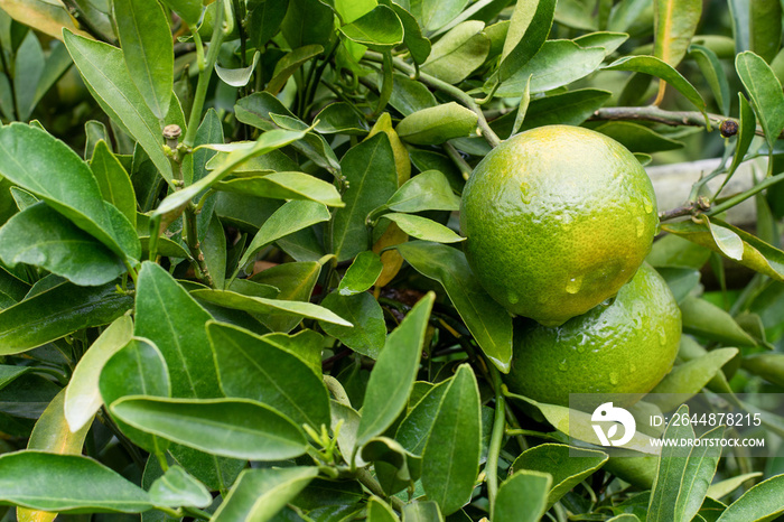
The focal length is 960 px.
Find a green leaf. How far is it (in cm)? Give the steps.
Location: (215, 425)
Edge pixels: (110, 407), (305, 443)
Apparent size = sqrt((305 - 110)^2 + (443 - 407)^2) = 198 px
Actual size ≈ 5.2 cm
Distance = focal length * actual size / apparent size = 960 * 5.2 / 198 = 25.2 cm
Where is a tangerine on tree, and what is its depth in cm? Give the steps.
Location: (557, 222)
Edge pixels: (487, 291), (631, 152)
Apparent size = sqrt((631 - 487)^2 + (291 - 152)^2) = 200 px
Actual size ≈ 6.9 cm
Distance = focal length * actual size / apparent size = 960 * 6.9 / 200 = 33.1 cm
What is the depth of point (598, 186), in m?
0.325
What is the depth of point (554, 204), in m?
0.324
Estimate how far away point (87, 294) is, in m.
0.309
